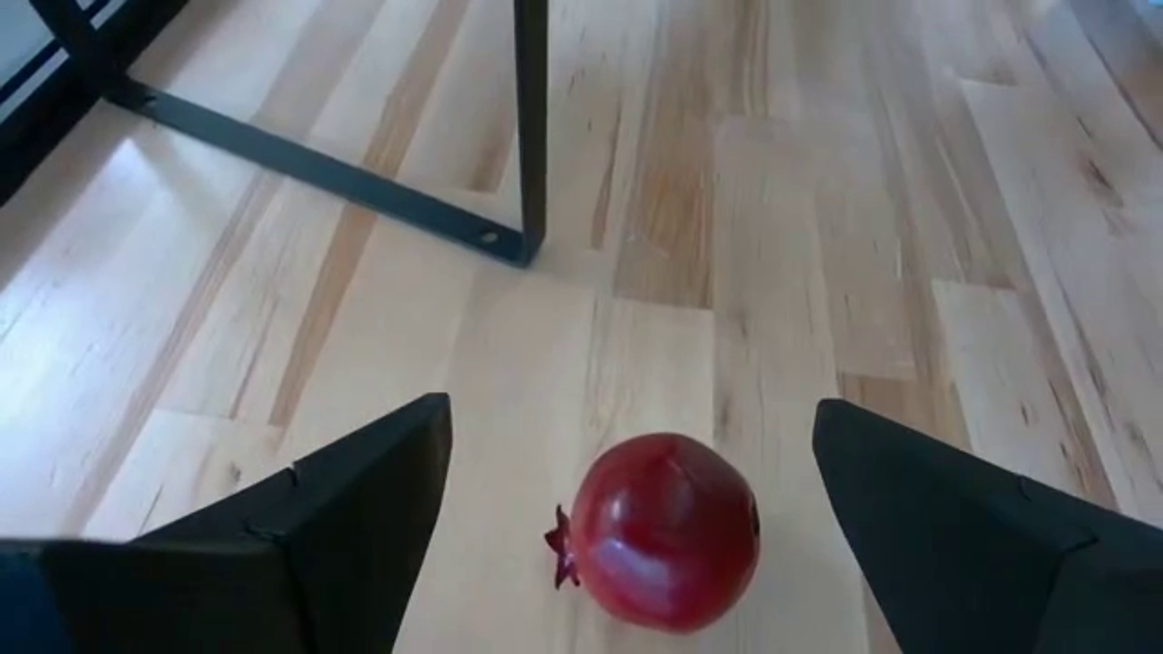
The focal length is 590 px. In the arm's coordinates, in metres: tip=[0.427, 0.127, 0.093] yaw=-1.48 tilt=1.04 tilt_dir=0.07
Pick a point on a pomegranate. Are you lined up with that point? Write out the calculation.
Pomegranate: pixel (664, 531)
Going straight down, the gripper lands at: (624, 510)
Gap right in the image: about 0.009 m
Gap up in the image: about -0.005 m
Image right, in the arm's axes = (cos(yaw), sin(yaw)) = (cos(-1.48), sin(-1.48)) = (0.091, -0.996)
Image up, in the arm's axes = (-sin(yaw), cos(yaw)) = (0.996, 0.091)
Move = gap right * image right + gap up * image up = 0.009 * (0.091, -0.996) + (-0.005) * (0.996, 0.091) = (-0.004, -0.009) m
New position = tip + move = (0.427, 0.127) + (-0.004, -0.009) = (0.423, 0.118) m
Distance to move = sqrt((-0.004)^2 + (-0.009)^2) = 0.010 m
Lined up (within 0.02 m)? 0.010 < 0.02, so yes
